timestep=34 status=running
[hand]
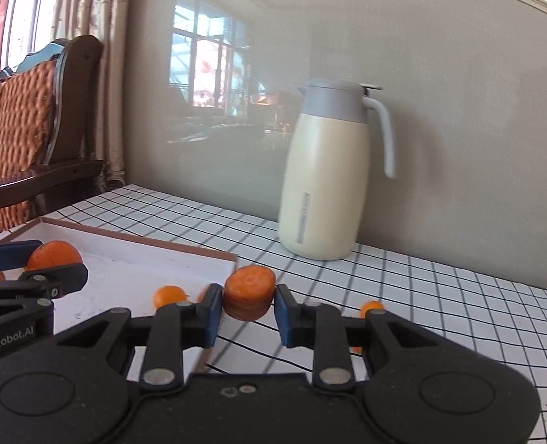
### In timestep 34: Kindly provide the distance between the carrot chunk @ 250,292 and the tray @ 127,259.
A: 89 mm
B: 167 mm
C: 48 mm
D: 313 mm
D

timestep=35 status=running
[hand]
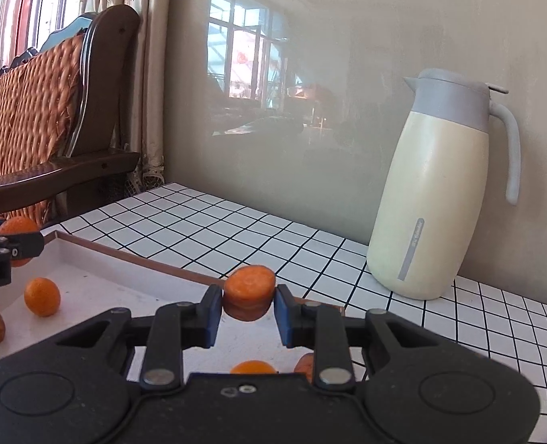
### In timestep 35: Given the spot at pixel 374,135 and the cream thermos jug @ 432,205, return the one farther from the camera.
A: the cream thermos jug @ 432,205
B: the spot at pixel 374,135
B

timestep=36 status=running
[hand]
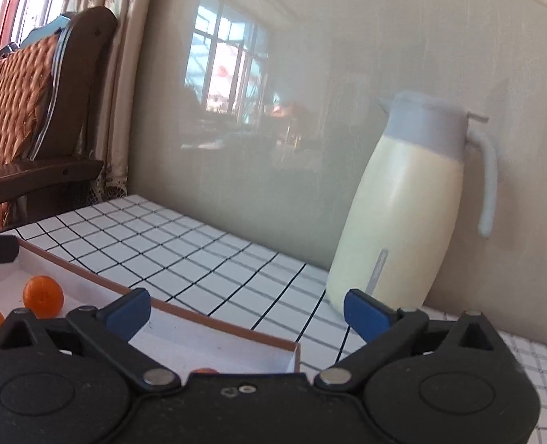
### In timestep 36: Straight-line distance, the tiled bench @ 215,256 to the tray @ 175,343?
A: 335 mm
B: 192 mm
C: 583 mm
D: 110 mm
B

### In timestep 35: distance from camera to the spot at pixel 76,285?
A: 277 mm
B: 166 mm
A

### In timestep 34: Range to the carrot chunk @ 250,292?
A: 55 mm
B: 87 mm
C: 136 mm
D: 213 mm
C

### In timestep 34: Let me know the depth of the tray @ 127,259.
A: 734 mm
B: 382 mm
B

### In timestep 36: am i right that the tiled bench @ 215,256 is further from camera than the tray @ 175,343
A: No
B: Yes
B

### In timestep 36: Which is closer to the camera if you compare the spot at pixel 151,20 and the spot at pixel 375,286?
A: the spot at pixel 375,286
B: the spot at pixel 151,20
A

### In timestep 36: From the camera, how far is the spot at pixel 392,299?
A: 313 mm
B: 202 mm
A

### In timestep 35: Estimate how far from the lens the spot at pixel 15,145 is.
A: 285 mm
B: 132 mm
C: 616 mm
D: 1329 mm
C

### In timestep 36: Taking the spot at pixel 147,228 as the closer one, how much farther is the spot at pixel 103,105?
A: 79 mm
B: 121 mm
A

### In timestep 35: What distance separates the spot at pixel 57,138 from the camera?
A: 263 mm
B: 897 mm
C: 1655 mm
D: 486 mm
D

